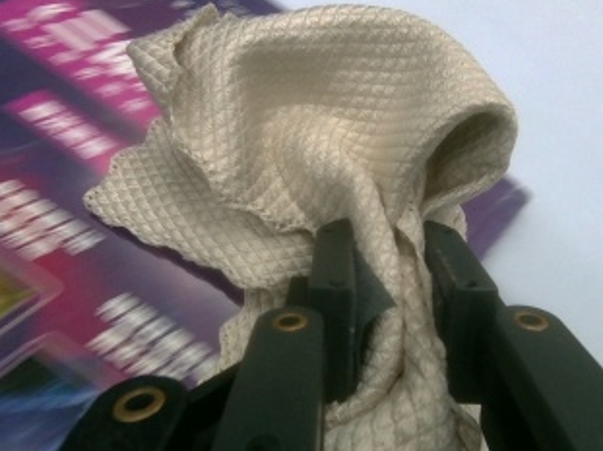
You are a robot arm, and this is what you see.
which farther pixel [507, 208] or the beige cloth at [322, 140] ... pixel [507, 208]
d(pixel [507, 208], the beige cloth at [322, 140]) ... 0.080m
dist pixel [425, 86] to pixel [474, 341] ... 0.051m
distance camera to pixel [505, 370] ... 0.060m
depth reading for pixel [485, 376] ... 0.069m
